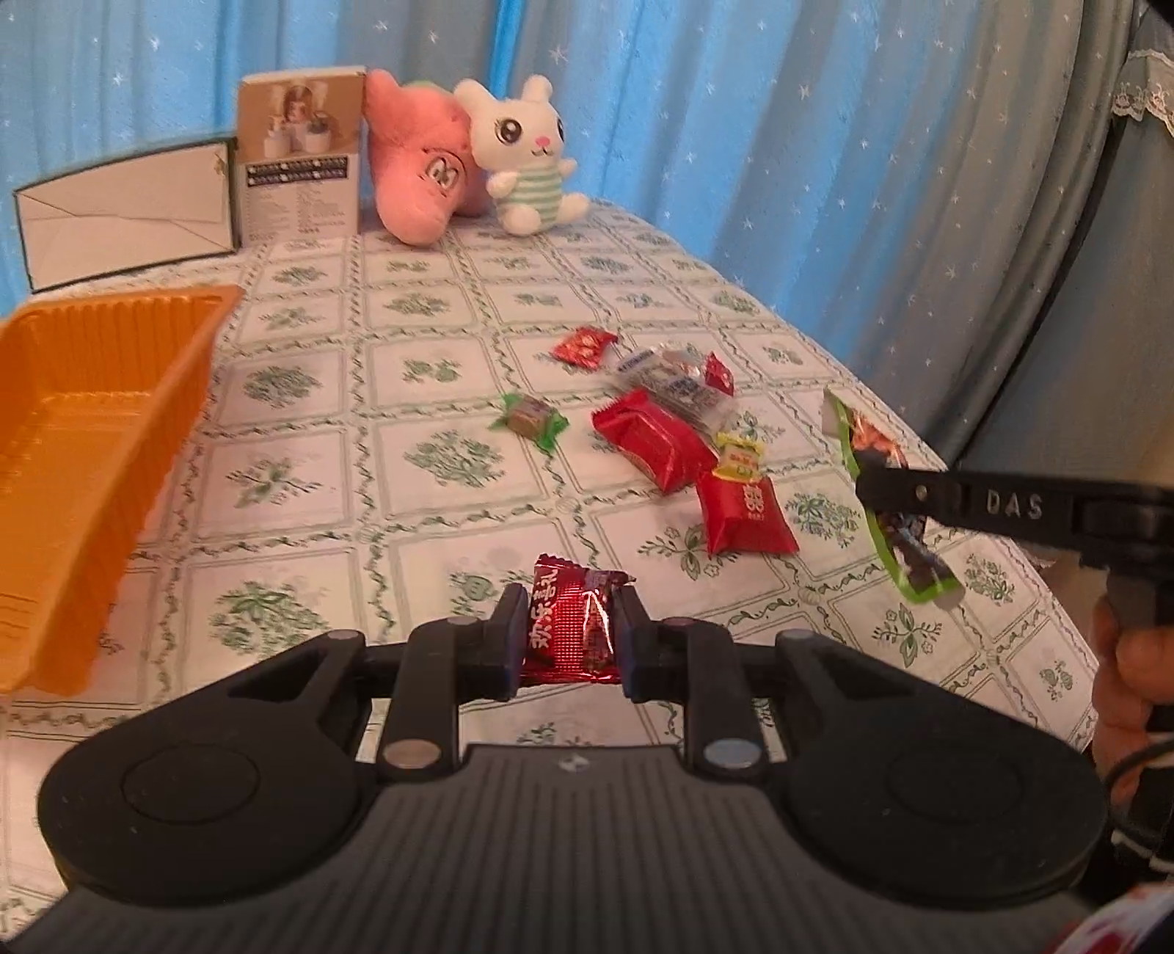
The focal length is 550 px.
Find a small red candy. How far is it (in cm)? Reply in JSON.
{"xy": [584, 346], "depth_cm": 38.0}
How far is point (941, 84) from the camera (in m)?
0.645
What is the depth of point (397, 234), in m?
0.489
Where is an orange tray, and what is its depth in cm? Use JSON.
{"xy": [111, 412], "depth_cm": 26.4}
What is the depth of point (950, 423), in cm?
108.6
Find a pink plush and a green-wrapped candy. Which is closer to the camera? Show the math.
Pink plush: at (423, 169), depth ≈ 49.6 cm
Green-wrapped candy: at (533, 419), depth ≈ 30.7 cm
Comparison: 30.7 < 49.6
Closer to the camera: green-wrapped candy
